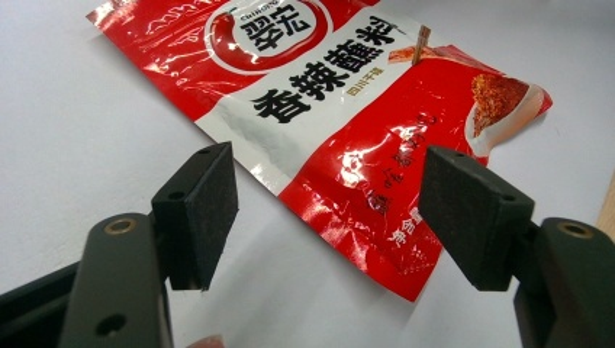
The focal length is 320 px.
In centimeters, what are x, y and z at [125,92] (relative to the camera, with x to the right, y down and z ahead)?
(-9.7, -4.4, 16.6)

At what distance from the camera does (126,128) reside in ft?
0.51

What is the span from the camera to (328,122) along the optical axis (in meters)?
0.15

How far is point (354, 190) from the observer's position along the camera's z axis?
0.13 m

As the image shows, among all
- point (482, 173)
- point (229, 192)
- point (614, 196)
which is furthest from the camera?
point (614, 196)

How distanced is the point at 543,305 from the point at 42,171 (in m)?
0.18

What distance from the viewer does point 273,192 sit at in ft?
0.46

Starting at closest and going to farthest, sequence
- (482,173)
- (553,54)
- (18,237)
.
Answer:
(482,173) → (18,237) → (553,54)

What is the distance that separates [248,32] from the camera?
0.612ft

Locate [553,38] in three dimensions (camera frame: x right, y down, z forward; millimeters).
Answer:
(173, -96, 220)

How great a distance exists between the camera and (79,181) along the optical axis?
0.14m

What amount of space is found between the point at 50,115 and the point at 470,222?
19.0 cm

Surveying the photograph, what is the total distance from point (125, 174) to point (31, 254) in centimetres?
4.4

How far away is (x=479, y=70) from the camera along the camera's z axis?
16.6cm

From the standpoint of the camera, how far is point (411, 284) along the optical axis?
0.12m

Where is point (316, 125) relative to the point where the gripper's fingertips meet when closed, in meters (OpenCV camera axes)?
(0.000, -0.018, 0.039)

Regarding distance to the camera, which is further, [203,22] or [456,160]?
[203,22]

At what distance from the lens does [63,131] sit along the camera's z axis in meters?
0.15

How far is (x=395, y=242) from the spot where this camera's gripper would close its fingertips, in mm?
44

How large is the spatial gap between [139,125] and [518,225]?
16.0 cm

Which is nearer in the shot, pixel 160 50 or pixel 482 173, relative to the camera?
pixel 482 173

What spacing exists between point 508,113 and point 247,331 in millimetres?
156

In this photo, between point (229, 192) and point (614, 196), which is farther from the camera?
point (614, 196)

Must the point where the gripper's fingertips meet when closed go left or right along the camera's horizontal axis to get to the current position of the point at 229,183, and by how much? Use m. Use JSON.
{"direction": "left", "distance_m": 0.030}

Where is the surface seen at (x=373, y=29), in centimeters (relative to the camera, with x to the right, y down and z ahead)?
(4.0, -8.8, 19.1)

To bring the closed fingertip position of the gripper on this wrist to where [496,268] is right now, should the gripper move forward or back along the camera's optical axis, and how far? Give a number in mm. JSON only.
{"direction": "back", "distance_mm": 32}

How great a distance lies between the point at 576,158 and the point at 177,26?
9.14 inches
